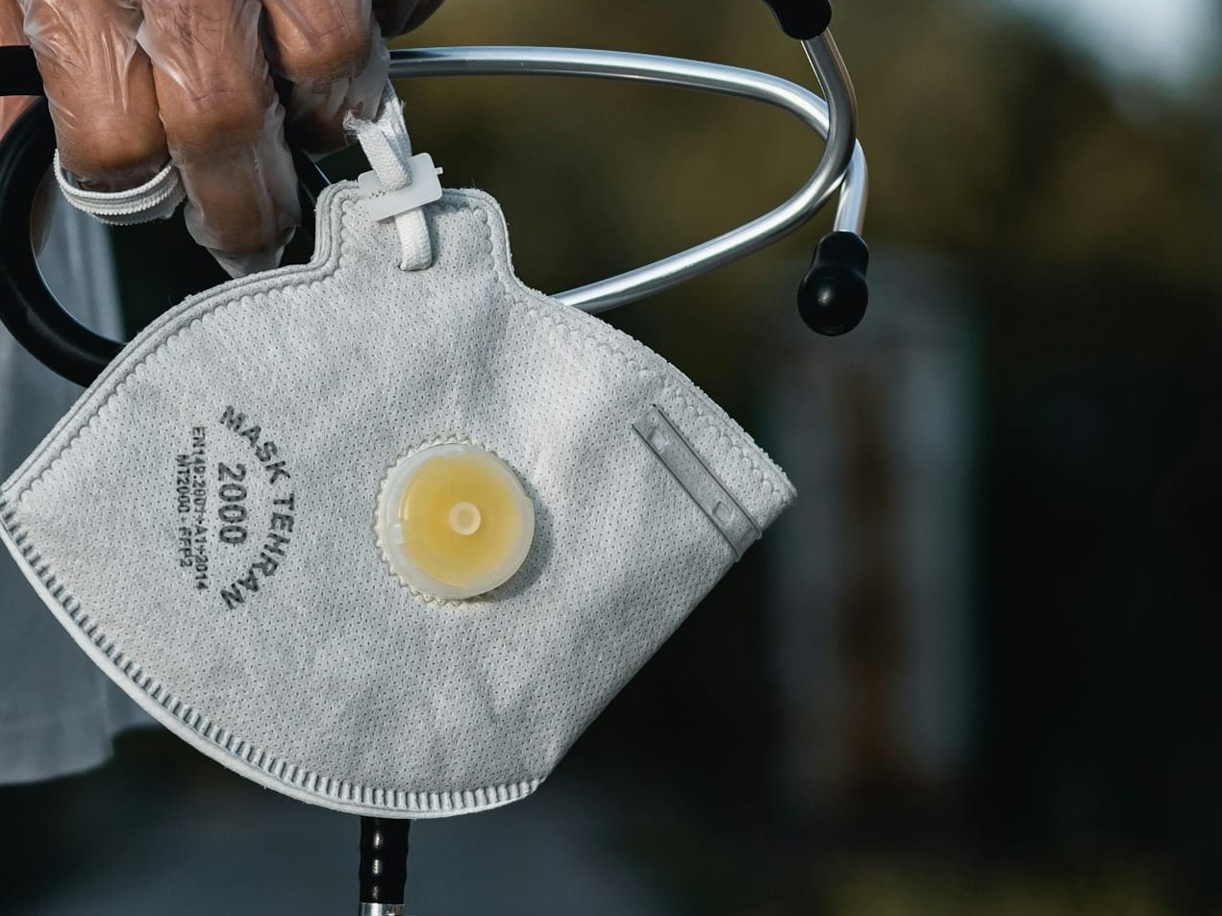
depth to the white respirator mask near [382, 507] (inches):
24.4
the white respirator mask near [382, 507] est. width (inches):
5.9
